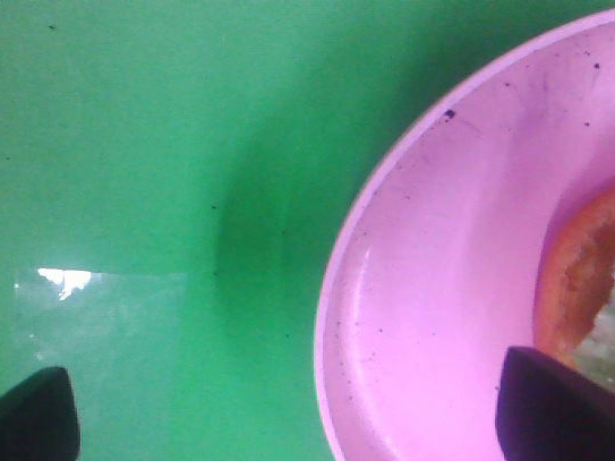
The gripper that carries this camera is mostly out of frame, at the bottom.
Check whether the pink plate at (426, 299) sits less than 0.05 metres away from the jaw tips. Yes or no?
=> no
